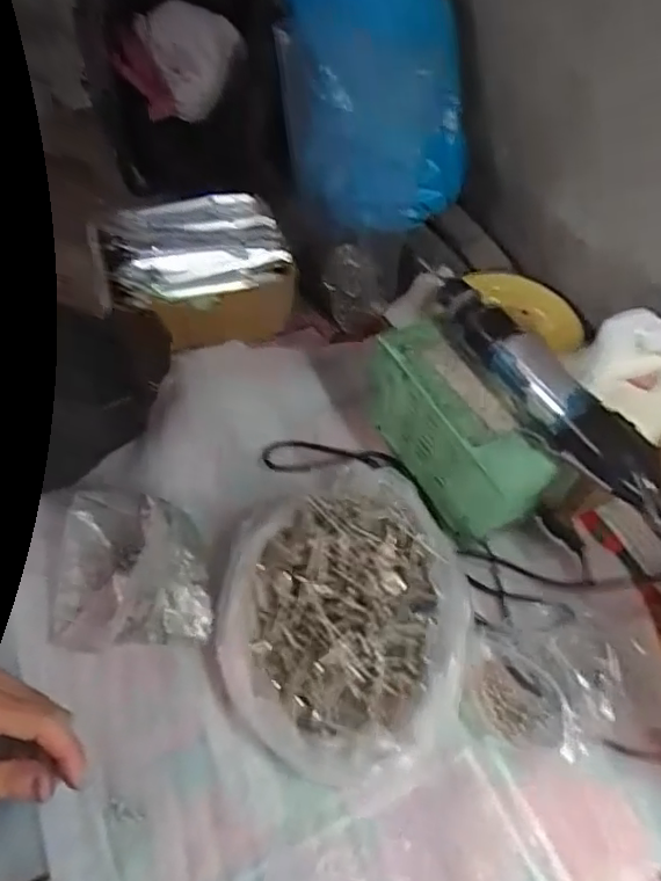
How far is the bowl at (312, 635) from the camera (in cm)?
47.9
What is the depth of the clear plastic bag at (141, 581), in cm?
48.5
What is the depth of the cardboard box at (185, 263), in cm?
62.0
